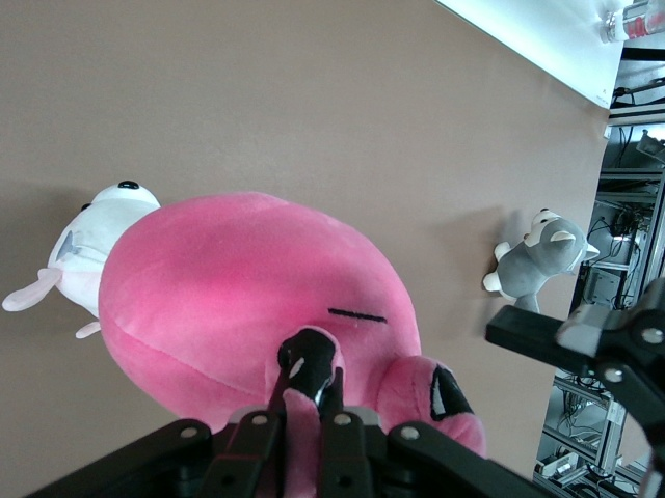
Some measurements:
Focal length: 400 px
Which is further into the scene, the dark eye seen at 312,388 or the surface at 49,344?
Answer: the surface at 49,344
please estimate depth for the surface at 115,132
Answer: 0.437 m
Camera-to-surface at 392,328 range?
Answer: 0.174 m
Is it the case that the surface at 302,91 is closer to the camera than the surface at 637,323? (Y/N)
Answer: N
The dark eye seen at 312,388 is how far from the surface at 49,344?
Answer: 0.437 m
